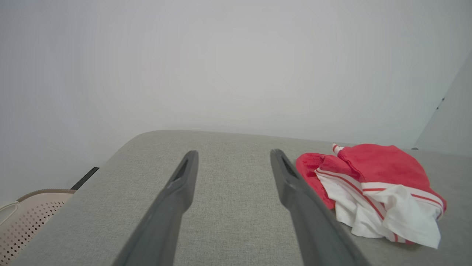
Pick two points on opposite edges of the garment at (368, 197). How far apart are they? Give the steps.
True size ≈ 14.8 cm
Edges: (362, 237), (378, 144)
Size in the image = sqrt((378 - 362)^2 + (237 - 144)^2) = 94 px
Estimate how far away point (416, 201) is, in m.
0.239
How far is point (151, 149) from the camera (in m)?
0.439
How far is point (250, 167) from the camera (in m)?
0.374
